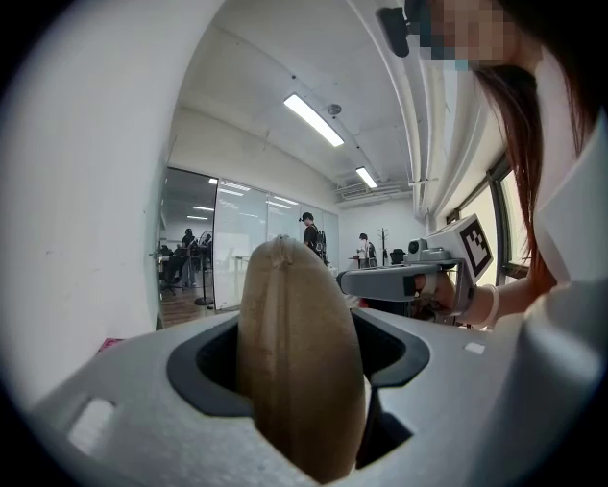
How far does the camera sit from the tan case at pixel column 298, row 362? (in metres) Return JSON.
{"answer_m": 0.073}

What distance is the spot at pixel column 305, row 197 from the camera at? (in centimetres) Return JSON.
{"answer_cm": 408.7}

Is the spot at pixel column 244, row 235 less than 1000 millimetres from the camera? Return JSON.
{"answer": false}

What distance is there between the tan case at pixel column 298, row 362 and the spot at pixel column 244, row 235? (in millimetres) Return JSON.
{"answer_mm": 3079}

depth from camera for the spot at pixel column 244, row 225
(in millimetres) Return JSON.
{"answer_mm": 2881}

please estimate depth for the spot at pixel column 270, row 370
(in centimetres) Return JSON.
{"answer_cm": 7.1}

